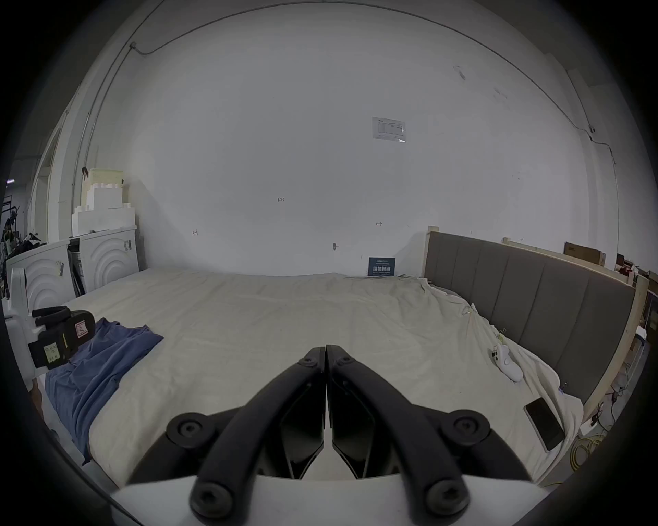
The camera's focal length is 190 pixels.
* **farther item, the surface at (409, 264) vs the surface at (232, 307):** the surface at (409, 264)
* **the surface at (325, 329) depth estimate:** 581 mm
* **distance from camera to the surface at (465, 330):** 509 mm
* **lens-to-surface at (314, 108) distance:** 980 mm
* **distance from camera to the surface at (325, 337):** 540 mm
